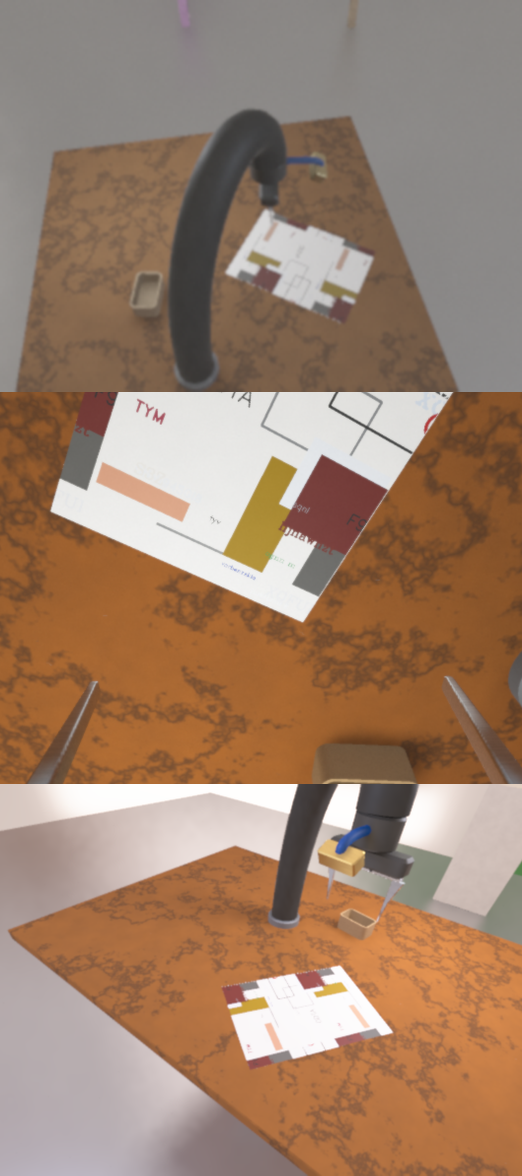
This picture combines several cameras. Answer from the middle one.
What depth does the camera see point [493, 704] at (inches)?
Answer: 15.9 inches
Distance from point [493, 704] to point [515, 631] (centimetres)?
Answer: 8.1 centimetres
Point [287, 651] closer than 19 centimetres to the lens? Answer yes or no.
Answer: no
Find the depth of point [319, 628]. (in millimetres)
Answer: 365 millimetres
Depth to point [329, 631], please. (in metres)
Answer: 0.366 metres
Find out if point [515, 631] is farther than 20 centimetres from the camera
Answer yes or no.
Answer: yes
